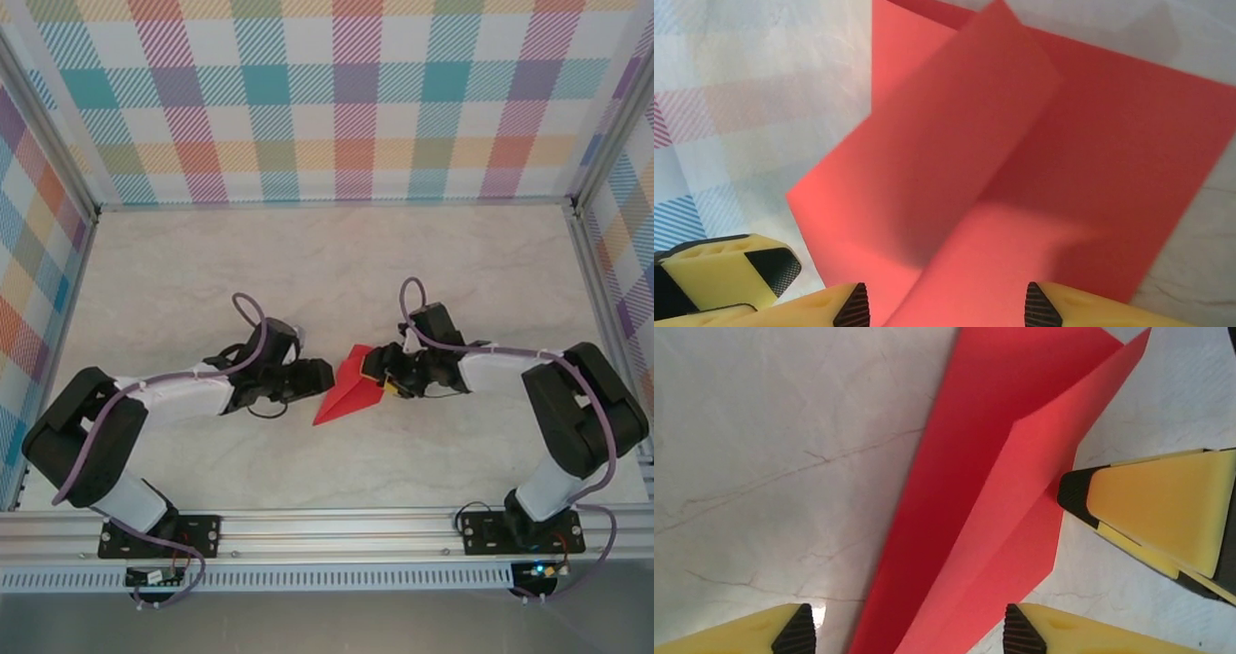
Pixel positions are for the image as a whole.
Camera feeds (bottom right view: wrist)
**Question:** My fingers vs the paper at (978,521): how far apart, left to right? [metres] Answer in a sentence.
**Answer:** The side-to-side move that centers the gripper on the paper at (978,521) is 0.023 m right.

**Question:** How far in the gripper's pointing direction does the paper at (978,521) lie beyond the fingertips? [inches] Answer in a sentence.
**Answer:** Depth-wise, along the approach, the paper at (978,521) lies in front of the fingers by 1.6 in.

